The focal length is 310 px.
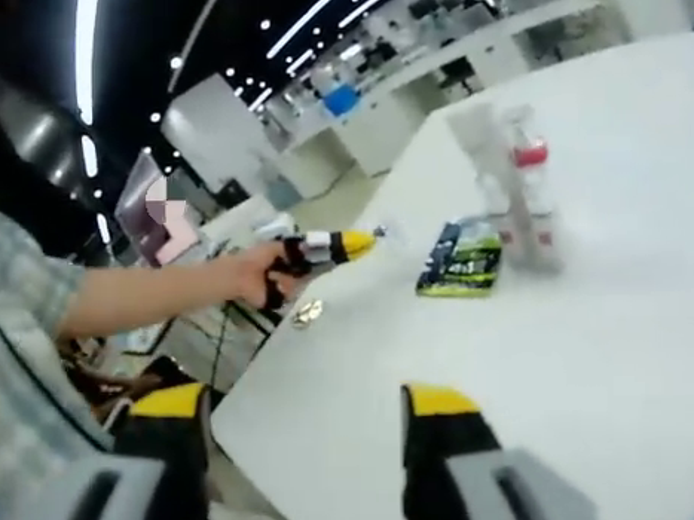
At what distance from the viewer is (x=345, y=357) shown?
40.5cm

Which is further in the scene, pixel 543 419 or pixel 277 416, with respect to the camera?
pixel 277 416

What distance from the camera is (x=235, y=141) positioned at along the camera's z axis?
416.4 centimetres

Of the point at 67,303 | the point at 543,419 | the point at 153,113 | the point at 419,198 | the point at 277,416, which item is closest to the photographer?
the point at 543,419

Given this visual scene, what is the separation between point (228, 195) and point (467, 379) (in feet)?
15.75

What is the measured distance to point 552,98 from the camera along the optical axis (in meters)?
0.54

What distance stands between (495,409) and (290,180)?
3.92 m

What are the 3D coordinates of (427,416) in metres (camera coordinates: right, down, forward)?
(0.026, 0.047, 0.084)

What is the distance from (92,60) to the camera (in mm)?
1377

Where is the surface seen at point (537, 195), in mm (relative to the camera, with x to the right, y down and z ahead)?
(179, -57, 246)

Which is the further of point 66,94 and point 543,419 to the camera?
point 66,94

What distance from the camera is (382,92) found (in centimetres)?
250.8

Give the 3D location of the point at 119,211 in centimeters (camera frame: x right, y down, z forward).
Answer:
(-59.4, -12.6, 65.3)

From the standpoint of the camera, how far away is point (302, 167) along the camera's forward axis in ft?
11.74

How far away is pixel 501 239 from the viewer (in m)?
0.32

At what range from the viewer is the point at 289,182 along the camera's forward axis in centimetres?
415.2

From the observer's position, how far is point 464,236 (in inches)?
16.86

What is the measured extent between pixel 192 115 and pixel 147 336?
446.5 cm

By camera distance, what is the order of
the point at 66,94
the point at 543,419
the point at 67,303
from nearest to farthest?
the point at 543,419 → the point at 67,303 → the point at 66,94

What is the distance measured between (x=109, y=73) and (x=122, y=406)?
331.5 cm

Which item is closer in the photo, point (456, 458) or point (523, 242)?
point (456, 458)

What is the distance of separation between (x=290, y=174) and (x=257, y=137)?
3.846 ft

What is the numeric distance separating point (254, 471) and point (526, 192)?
0.44 metres
